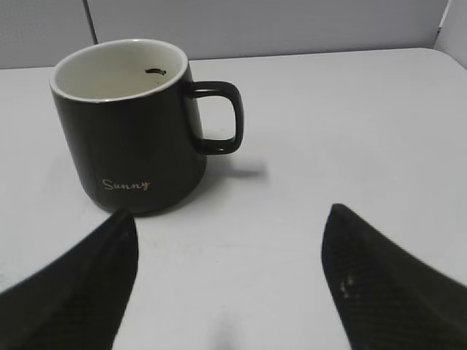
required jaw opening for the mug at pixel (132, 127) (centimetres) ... 11.0
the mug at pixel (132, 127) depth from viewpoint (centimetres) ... 19.5
